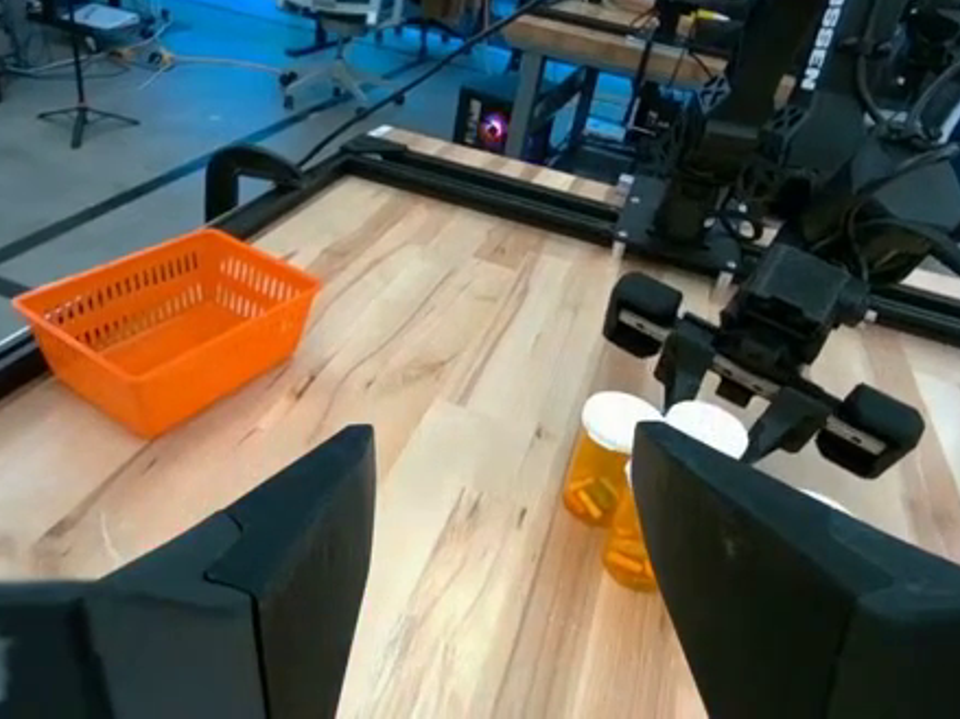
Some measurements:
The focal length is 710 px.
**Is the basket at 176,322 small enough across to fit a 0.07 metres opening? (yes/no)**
No

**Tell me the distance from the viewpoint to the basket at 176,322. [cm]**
Approximately 49.4 centimetres.

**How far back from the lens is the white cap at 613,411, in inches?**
Estimated at 15.0 inches.

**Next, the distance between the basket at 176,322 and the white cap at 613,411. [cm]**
About 30.5 centimetres.

